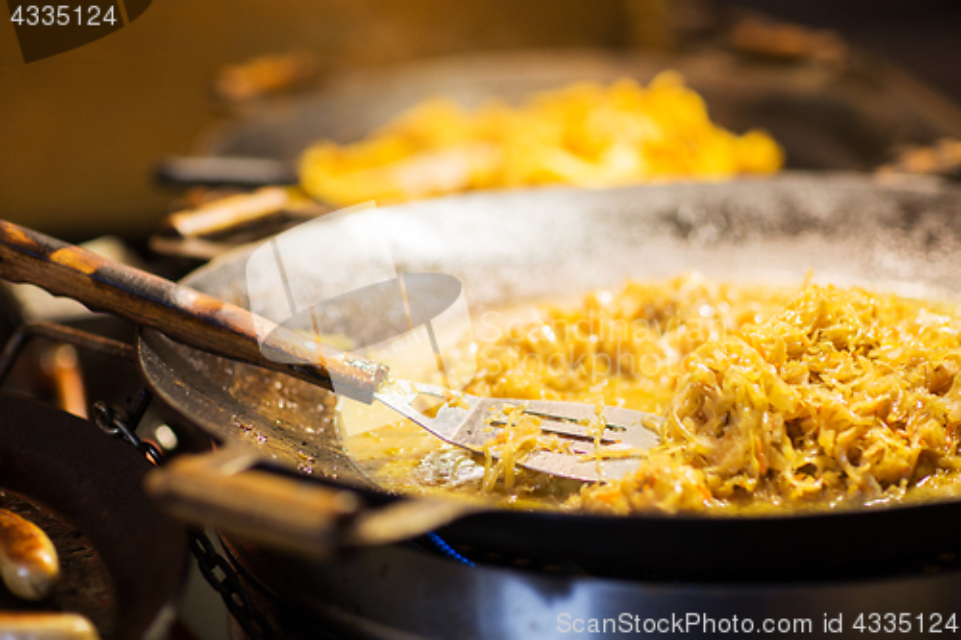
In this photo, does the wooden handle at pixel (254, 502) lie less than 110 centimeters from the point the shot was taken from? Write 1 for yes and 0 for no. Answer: 1
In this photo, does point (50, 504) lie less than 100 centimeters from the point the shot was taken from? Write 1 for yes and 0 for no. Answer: 1
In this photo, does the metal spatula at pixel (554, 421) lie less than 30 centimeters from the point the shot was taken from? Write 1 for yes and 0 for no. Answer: 0
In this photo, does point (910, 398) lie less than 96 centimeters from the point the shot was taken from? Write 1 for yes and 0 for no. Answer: 1
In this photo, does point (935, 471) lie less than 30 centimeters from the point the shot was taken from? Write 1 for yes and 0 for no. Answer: 0
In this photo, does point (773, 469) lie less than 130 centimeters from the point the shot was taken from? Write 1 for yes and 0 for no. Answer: 1
